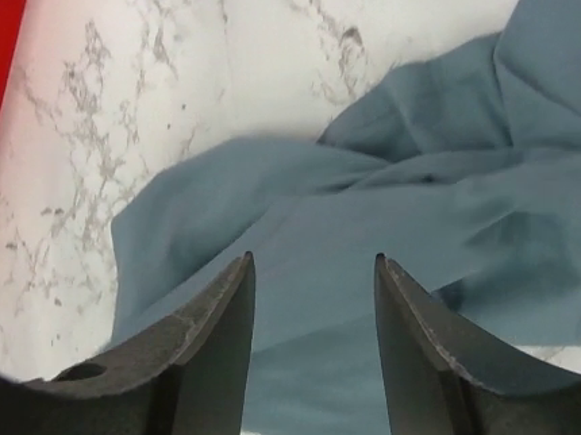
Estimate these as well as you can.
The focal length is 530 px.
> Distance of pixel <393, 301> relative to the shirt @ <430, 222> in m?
About 0.193 m
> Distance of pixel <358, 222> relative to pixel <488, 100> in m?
About 0.118 m
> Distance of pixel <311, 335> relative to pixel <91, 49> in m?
About 0.354 m
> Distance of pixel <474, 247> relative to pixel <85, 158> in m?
About 0.379 m
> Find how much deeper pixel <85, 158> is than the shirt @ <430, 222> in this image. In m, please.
About 0.220 m
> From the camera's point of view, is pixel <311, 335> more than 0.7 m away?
No
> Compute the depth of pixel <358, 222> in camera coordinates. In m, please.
About 0.317 m
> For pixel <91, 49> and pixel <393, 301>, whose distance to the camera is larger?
Pixel <91, 49>
